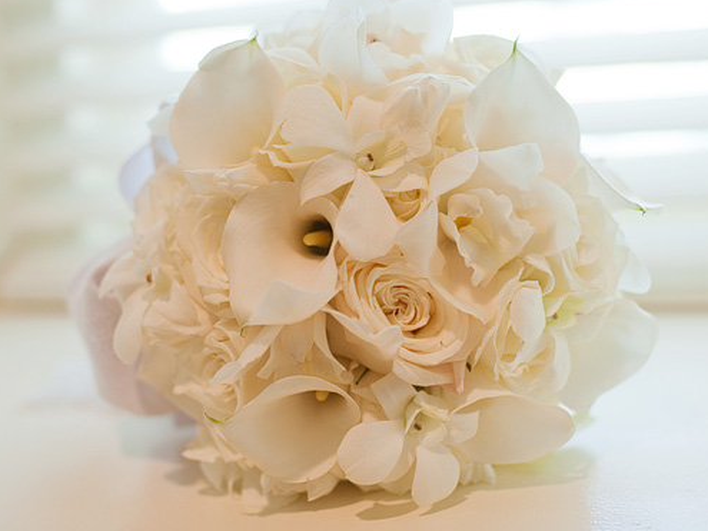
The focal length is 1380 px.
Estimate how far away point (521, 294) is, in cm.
59.3
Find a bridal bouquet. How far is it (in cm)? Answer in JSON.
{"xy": [375, 258], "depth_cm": 58.8}
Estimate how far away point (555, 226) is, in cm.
60.6
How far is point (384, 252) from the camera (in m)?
0.585
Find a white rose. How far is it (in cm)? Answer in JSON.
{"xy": [399, 324], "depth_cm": 60.1}
